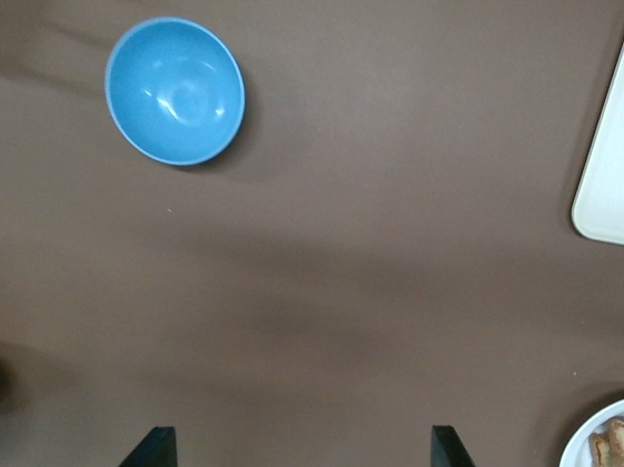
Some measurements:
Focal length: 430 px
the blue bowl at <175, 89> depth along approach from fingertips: 0.31 m.
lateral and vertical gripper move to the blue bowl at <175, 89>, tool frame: Left 0.16 m / up 0.23 m.
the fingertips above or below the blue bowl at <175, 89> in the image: Below.
